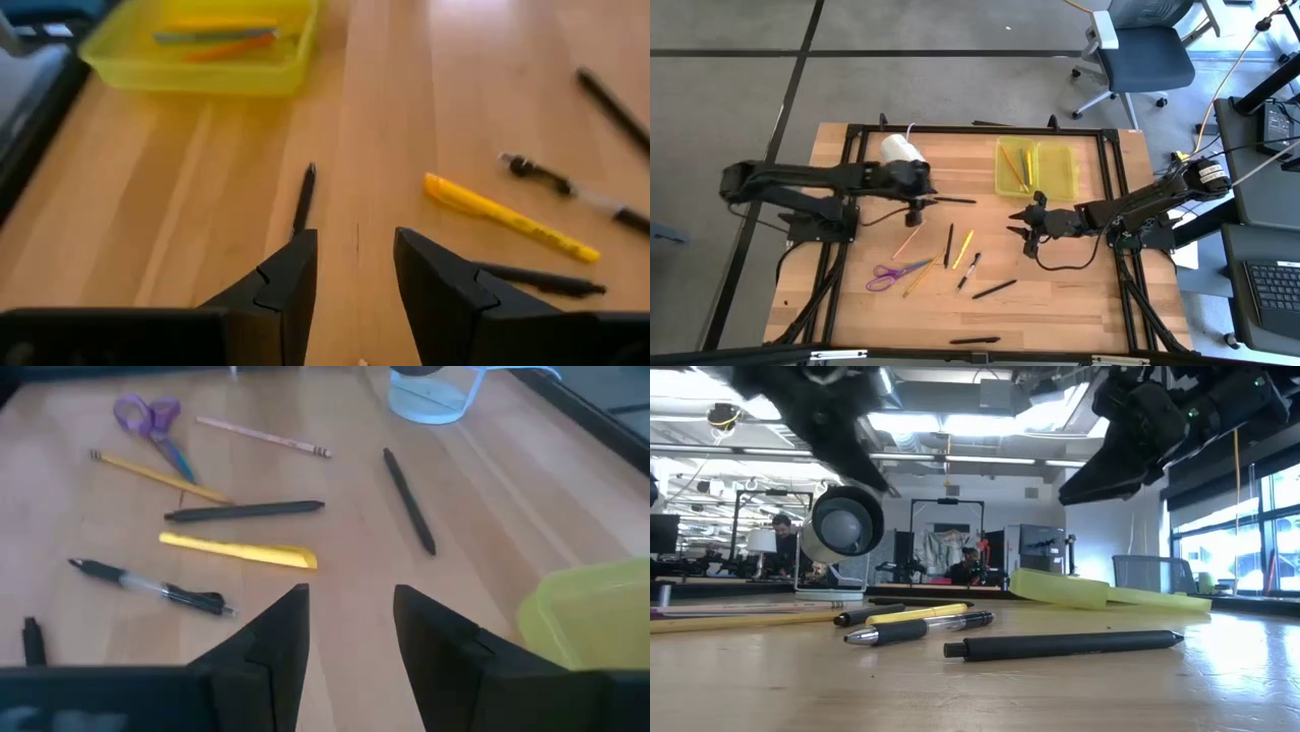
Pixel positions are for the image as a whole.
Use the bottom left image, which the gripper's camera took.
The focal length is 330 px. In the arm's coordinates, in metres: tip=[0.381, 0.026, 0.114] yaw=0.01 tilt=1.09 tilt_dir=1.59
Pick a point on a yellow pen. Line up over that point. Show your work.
Yellow pen: pixel (240, 551)
Where the gripper would land: (345, 711)
Error right in the image ~ -0.081 m
Error up in the image ~ 0.117 m
Image right, in the arm's axes = (cos(yaw), sin(yaw)) = (cos(0.01), sin(0.01)) = (1.000, 0.010)
Image up, in the arm's axes = (-sin(yaw), cos(yaw)) = (-0.010, 1.000)
Move = error right * image right + error up * image up = -0.081 * (1.000, 0.010) + 0.117 * (-0.010, 1.000) = (-0.082, 0.116) m
Target = tip + move = (0.381, 0.026) + (-0.082, 0.116) = (0.299, 0.142) m
Length of the move = sqrt((-0.082)**2 + 0.116**2) = 0.142 m
Lined up to begin with (within 0.02 m)? 0.142 >= 0.02, so no
